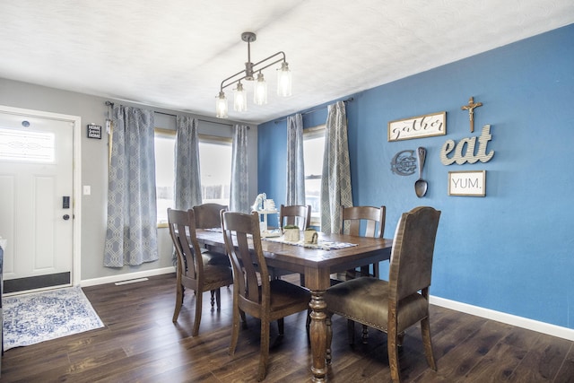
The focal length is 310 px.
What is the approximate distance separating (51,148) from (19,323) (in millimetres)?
1967

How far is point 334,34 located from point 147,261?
360cm

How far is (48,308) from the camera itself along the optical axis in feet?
9.80

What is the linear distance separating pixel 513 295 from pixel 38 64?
4.79 m

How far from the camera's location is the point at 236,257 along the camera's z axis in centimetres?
204

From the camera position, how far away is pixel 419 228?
68.2 inches

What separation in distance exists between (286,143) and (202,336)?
320 cm

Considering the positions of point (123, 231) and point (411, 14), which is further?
point (123, 231)

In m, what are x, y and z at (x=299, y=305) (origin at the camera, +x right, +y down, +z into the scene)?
(0.08, 0.74, 1.99)

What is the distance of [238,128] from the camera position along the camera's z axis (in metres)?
5.07

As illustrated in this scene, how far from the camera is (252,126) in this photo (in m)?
5.41

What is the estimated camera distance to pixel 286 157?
4828 millimetres

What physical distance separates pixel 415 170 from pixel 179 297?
263cm

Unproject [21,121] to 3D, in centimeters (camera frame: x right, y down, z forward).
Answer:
(-299, -79, 343)

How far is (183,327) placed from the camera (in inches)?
101

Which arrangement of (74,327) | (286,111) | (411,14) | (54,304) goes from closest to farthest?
1. (411,14)
2. (74,327)
3. (54,304)
4. (286,111)

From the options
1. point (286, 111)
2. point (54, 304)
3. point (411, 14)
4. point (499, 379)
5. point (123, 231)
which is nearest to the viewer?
point (499, 379)

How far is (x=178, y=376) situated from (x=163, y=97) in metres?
3.26

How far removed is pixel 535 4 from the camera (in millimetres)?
2055

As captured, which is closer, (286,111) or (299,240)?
(299,240)

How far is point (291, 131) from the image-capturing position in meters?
4.58

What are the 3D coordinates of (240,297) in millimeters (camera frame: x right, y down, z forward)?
(-315, 722, 2082)
